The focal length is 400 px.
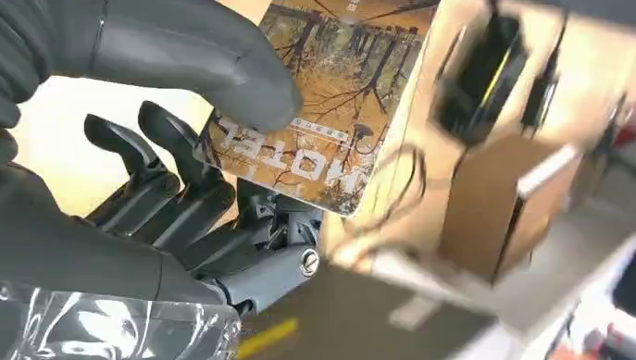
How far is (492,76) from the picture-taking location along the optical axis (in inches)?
22.40

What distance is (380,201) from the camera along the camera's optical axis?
58.1 centimetres

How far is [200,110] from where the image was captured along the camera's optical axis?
1.116 ft

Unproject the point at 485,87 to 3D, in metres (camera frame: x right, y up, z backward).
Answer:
(0.233, 0.130, -0.573)

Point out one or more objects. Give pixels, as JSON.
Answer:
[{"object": "card", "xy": [336, 75]}]

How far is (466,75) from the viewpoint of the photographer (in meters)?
0.56

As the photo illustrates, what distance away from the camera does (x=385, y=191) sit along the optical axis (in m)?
0.58

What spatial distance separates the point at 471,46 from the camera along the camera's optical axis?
54.9cm

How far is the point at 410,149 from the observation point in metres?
0.57

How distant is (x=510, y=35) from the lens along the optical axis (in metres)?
0.56
